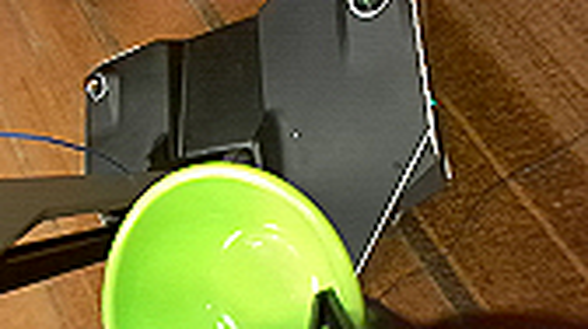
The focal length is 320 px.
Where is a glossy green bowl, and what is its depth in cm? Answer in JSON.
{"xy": [229, 253], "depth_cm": 16.4}
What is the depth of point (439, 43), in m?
0.66
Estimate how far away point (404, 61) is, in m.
0.42
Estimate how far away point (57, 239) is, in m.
0.33
